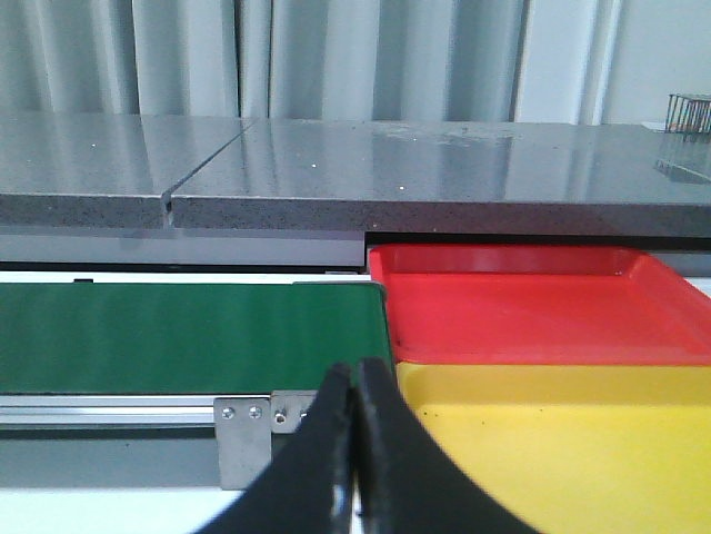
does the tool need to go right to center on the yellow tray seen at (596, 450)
Yep

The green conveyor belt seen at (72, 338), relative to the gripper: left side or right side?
Left

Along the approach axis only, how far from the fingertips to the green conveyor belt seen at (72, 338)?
0.234m

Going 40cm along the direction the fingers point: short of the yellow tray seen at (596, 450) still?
Nope

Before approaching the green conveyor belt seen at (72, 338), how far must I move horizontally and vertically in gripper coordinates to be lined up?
0.196m left / 0.116m down

